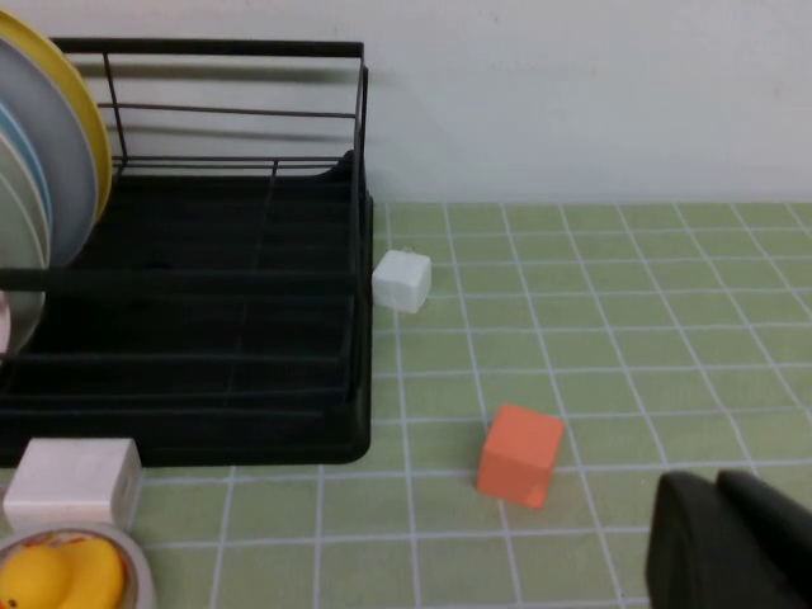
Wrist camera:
[request] Pushing it toward the image centre, which direction does the rack at 230,52 go: left or right?
[reply] Right.
[request] Gust hitting the rack at 230,52 on its centre-facing side: would it move left or right in the photo?
[reply] Left.
